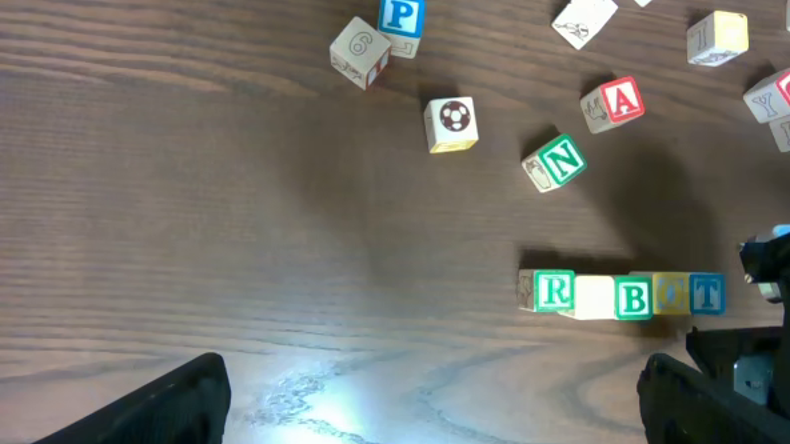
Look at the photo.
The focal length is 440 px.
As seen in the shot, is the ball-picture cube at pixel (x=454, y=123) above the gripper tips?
Yes.
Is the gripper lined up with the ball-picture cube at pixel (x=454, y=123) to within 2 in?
Yes.
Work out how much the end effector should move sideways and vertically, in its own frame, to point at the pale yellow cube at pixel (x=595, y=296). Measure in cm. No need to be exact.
The alignment correction needed for the pale yellow cube at pixel (x=595, y=296) in the tool frame is 12 cm to the right and 10 cm down.
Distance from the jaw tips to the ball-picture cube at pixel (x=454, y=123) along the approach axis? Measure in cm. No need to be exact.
The ball-picture cube at pixel (x=454, y=123) is 22 cm ahead.
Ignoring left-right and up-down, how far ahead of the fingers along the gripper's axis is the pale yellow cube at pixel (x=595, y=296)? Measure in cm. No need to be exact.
Around 18 cm to go.
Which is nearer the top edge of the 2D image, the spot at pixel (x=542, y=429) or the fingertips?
The fingertips are nearer the top of the 2D image than the spot at pixel (x=542, y=429).
